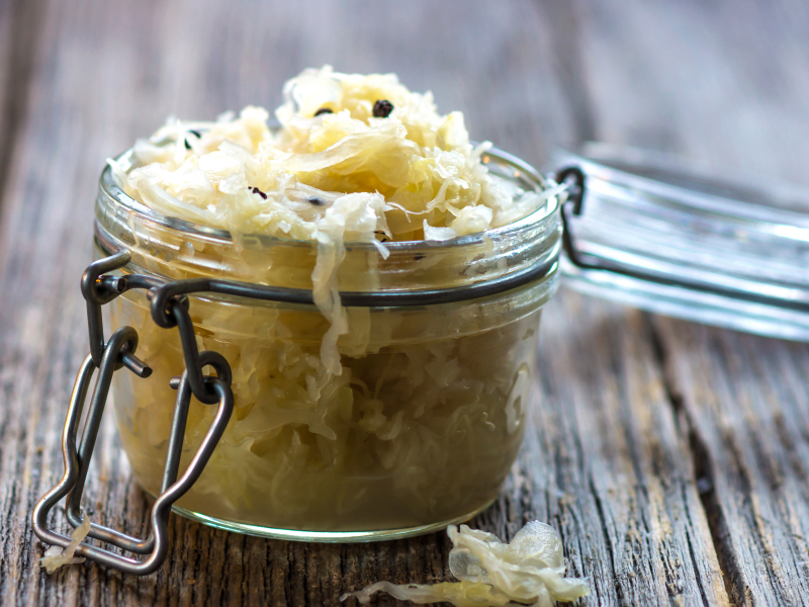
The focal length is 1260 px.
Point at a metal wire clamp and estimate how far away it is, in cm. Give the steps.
Location: (189, 383)
Endpoints: (31, 517), (557, 250)
Span in the image = √((557 - 31)² + (517 - 250)²) = 590 px
Real span ≈ 10.3 cm
Distance from the camera = focal length · real span / span in the image = 1260 · 10.3 / 590 = 22.0 cm
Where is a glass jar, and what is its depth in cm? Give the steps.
Location: (386, 389)
Endpoints: (115, 377), (532, 365)
Span in the image = √((532 - 115)² + (377 - 365)²) = 417 px
Real span ≈ 7.5 cm
Distance from the camera = focal length · real span / span in the image = 1260 · 7.5 / 417 = 22.7 cm
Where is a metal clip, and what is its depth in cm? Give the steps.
Location: (170, 470)
Endpoints: (87, 557), (206, 351)
Span in the image = √((206 - 87)² + (557 - 351)²) = 238 px
Real span ≈ 4.2 cm
Distance from the camera = focal length · real span / span in the image = 1260 · 4.2 / 238 = 22.2 cm
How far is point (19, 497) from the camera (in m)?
0.253
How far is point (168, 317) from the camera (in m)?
0.215
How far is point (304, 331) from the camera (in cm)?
21.8
